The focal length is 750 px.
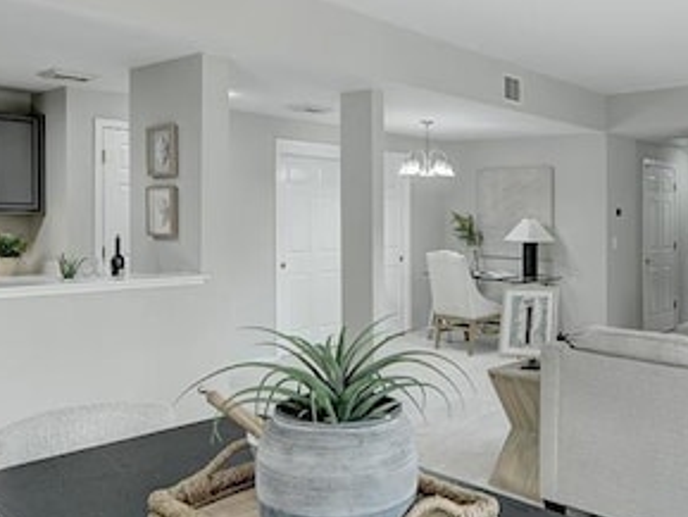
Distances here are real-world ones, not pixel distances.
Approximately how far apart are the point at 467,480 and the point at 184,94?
2.49 metres

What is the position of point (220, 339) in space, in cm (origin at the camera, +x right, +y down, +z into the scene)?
(-64, 44, 425)

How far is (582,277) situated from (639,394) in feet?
16.0

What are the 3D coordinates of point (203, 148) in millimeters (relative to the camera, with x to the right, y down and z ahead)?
(-685, -559, 4070)

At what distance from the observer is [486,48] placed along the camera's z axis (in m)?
5.29

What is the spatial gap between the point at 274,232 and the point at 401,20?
2.67 m

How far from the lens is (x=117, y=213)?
5.89 meters

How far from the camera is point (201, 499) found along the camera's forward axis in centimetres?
153

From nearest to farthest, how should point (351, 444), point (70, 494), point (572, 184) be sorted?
point (351, 444), point (70, 494), point (572, 184)

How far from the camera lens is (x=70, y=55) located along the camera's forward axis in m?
4.36

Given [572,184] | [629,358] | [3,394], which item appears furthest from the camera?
[572,184]

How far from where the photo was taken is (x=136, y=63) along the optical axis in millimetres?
4441

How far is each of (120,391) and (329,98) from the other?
2582mm

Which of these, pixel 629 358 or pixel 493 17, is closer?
pixel 629 358

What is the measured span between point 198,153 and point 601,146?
446cm

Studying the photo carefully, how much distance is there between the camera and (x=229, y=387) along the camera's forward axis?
15.2 ft

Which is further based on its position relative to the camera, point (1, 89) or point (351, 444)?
point (1, 89)

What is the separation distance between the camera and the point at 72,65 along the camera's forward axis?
4623mm

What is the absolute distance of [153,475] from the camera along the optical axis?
176 centimetres

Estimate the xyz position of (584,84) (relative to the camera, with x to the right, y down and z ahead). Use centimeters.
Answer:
(217, -157, 650)

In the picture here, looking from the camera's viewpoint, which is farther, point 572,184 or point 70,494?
point 572,184

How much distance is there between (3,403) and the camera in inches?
141

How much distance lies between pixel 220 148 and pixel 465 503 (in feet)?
10.2
